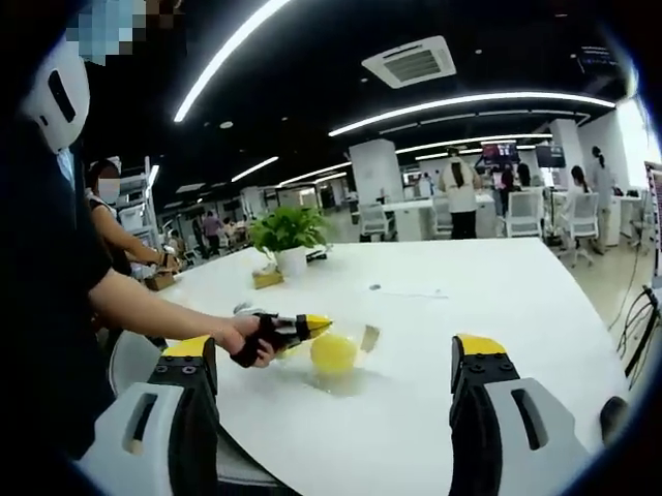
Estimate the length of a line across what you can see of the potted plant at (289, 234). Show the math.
Actual size ≈ 27.4 cm
Endpoints: (273, 252), (314, 209)
Size in pixels = √((314 - 273)² + (252 - 209)²) = 59 px
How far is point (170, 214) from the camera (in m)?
4.771
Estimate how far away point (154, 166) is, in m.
3.044
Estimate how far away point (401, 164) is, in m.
5.863
